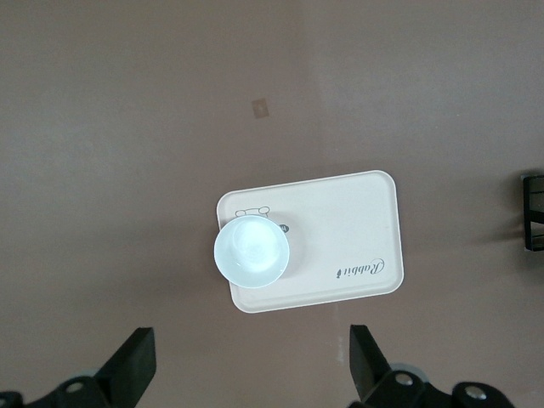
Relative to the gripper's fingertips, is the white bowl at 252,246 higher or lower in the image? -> Higher.
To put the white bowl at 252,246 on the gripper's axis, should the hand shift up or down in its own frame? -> Down.
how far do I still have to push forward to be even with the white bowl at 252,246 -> 39cm.
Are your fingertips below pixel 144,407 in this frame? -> No.
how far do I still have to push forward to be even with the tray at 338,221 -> 41cm.
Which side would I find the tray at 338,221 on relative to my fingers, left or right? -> Right.
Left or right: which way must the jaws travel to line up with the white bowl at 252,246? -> Left.
